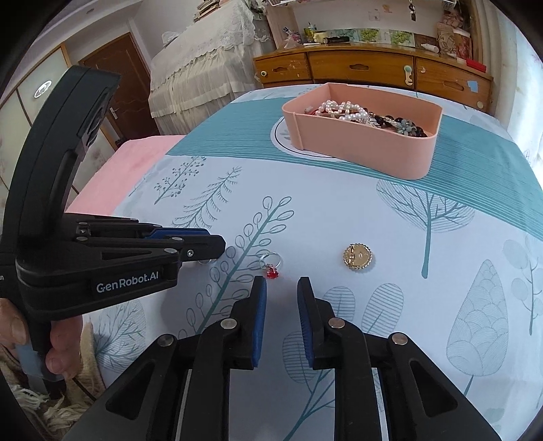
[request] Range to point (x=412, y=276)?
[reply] 118mm
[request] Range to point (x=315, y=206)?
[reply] 175mm
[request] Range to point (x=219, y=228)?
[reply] 190mm
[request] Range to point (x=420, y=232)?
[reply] 134mm
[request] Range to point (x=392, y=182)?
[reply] 170mm
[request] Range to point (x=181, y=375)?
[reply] 56mm
